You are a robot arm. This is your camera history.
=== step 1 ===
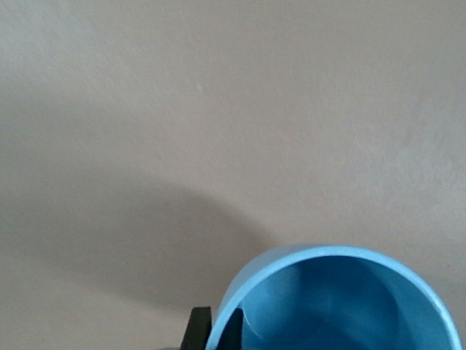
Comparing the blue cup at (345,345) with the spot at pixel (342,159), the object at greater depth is the spot at pixel (342,159).
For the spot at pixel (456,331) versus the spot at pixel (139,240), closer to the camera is the spot at pixel (456,331).
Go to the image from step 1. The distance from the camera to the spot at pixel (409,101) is 0.257 m.
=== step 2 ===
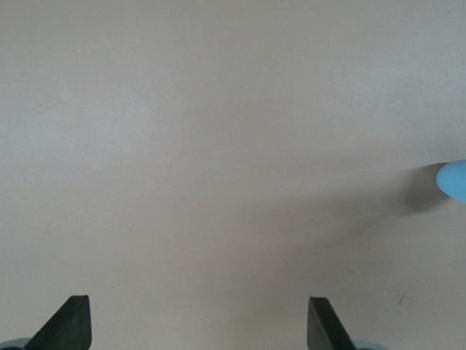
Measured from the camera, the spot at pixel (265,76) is 0.617 m away.
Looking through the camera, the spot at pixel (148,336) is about 0.651 m away.
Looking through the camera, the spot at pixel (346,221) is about 0.648 m away.
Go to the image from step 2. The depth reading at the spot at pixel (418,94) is 0.632 m.
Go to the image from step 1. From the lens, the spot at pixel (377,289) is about 0.179 m away.
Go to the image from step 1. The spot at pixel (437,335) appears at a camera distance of 0.143 m.
